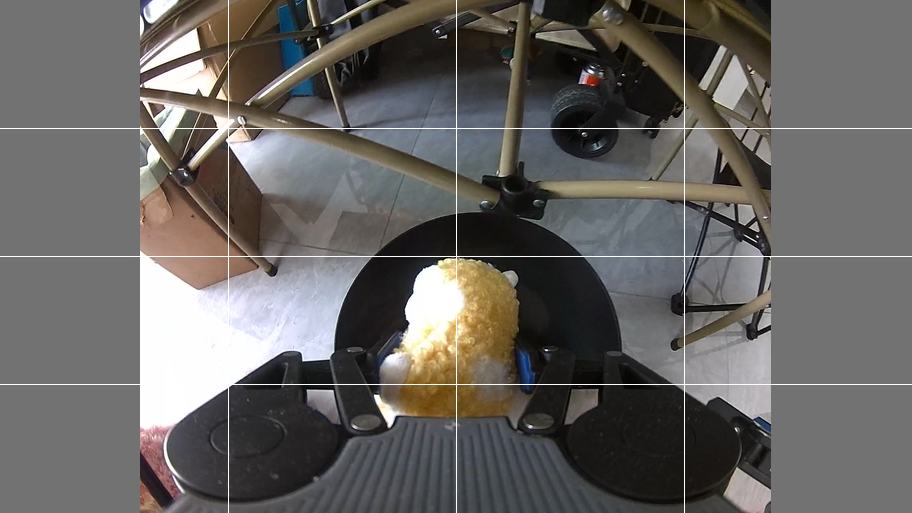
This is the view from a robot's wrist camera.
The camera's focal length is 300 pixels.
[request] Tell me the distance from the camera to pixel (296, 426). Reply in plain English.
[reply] From the lens, pixel (296, 426) is about 2.1 inches away.
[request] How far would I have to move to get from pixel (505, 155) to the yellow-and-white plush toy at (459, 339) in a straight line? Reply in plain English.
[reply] distance from pixel (505, 155) to the yellow-and-white plush toy at (459, 339) is roughly 6.3 inches
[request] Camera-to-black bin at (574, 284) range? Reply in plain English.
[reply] The distance from the camera to the black bin at (574, 284) comes out to 9.8 inches.
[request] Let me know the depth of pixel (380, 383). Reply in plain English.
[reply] The distance from the camera to pixel (380, 383) comes out to 4.0 inches.
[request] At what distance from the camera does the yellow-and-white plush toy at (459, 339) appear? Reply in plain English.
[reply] The distance between the lens and the yellow-and-white plush toy at (459, 339) is 4.4 inches.
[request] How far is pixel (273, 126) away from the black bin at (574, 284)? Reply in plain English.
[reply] A string stretched from pixel (273, 126) to the black bin at (574, 284) would measure 10.8 inches.
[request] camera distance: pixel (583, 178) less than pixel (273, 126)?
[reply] no
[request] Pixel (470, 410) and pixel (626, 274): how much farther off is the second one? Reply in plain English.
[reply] Behind pixel (470, 410), at a greater camera distance, sits pixel (626, 274), by 16.8 inches.
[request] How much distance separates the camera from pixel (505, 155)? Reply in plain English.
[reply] Judging by eye, pixel (505, 155) is 8.5 inches from the camera.
